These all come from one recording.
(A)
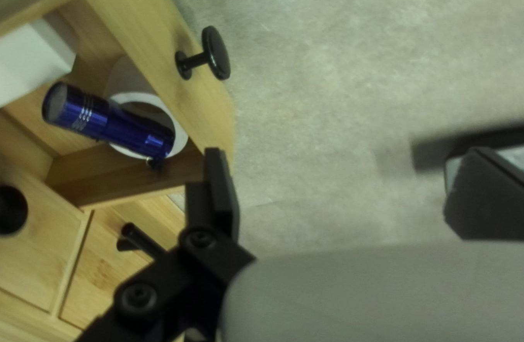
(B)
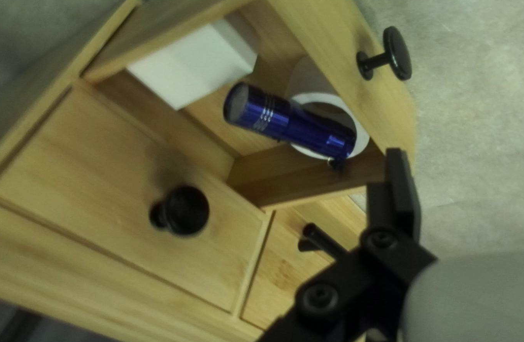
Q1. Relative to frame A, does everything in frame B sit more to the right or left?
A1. Right

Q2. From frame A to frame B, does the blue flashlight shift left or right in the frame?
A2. Right

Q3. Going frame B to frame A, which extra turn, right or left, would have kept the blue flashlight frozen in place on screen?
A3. Left

